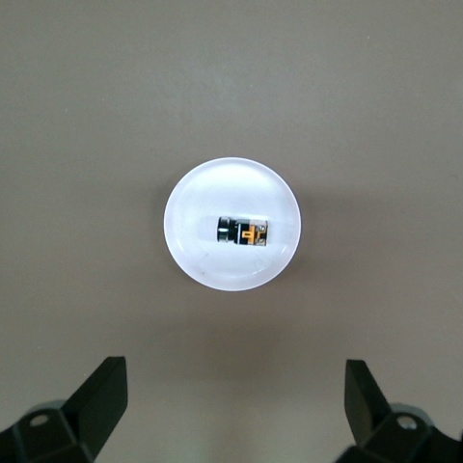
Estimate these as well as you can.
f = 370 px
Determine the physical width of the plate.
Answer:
0.185 m
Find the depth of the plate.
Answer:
0.505 m
